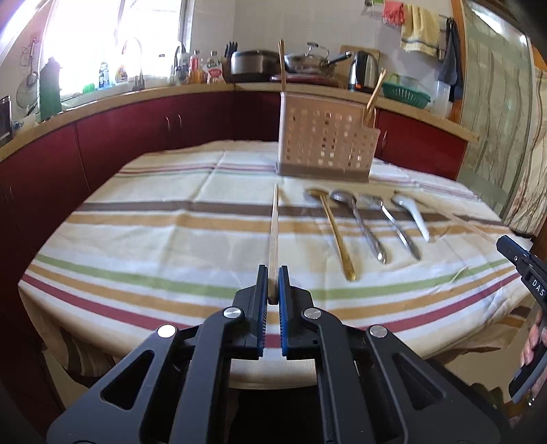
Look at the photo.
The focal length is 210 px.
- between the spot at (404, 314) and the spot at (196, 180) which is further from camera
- The spot at (196, 180).
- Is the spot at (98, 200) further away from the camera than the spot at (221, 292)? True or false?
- True.
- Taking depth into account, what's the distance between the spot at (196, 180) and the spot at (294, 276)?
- 24.5 cm.
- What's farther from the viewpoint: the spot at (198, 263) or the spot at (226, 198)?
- The spot at (226, 198).
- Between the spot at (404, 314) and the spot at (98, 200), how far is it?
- 46.0 cm.
